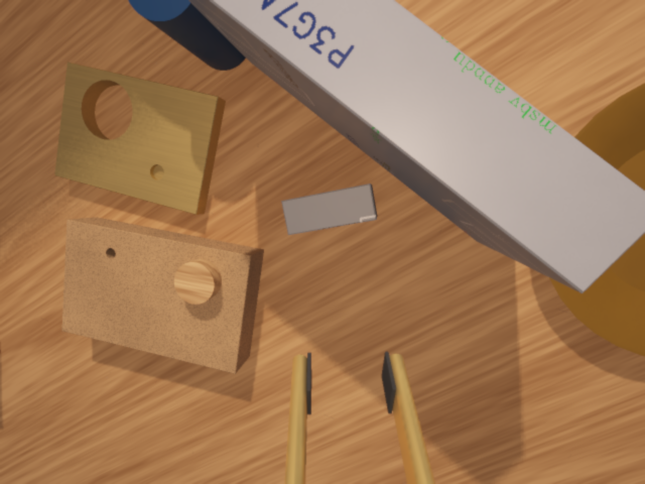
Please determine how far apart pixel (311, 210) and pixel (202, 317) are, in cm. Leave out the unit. 12.5
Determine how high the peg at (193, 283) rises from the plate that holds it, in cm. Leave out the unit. 1.3
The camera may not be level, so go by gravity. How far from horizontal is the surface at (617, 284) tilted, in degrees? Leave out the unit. 23
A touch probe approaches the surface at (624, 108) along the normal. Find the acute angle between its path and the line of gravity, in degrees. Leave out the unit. 22
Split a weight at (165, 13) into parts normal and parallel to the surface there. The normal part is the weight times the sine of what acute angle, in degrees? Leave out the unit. 90
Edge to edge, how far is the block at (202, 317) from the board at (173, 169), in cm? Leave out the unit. 2.0
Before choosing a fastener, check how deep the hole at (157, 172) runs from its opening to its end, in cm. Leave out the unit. 0.4
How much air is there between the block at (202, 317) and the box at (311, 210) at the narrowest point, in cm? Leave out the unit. 3.7
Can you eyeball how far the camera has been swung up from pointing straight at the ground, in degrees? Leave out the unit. 12
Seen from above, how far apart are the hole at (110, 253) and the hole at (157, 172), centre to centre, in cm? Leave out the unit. 7.3
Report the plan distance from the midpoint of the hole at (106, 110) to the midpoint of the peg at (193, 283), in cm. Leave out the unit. 15.8
